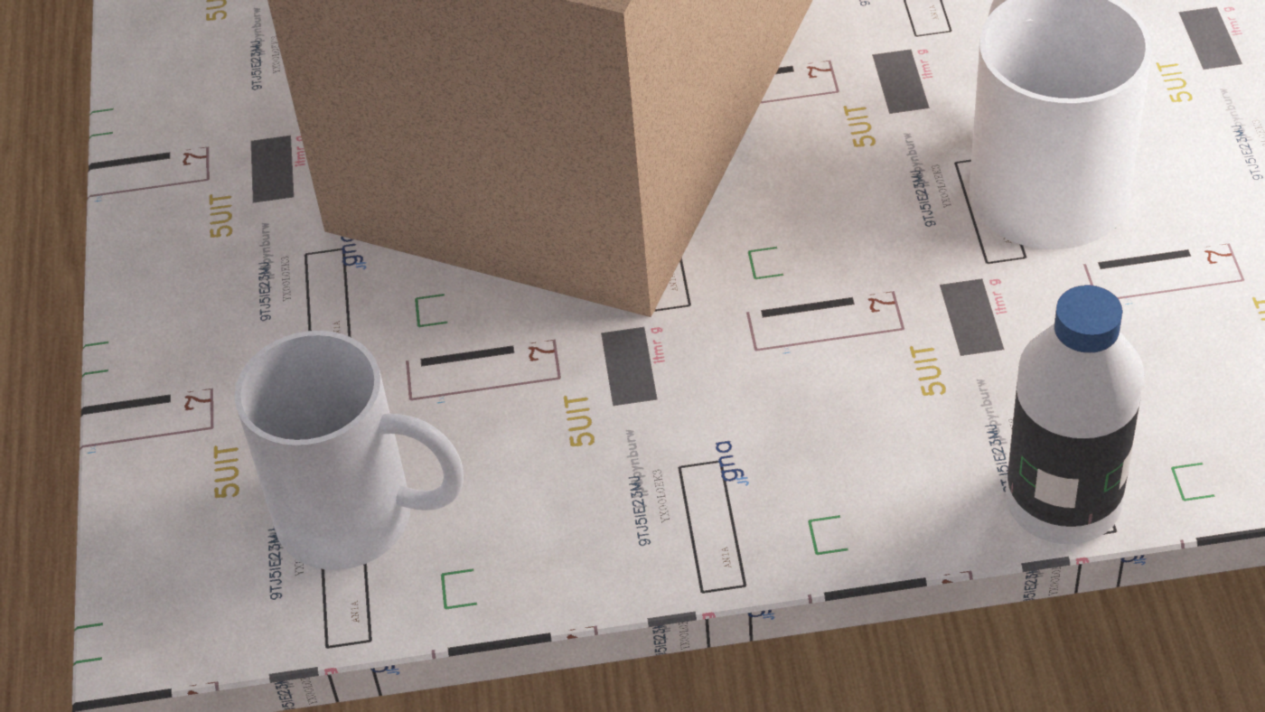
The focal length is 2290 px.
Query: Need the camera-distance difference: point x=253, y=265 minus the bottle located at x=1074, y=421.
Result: 231 mm.
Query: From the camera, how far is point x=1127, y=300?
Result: 1233 mm.
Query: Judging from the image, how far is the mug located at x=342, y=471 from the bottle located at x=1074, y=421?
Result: 346 mm.
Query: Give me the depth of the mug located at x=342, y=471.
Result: 1096 mm.
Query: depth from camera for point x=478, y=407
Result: 1215 mm.
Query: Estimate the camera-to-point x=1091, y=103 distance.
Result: 1175 mm.
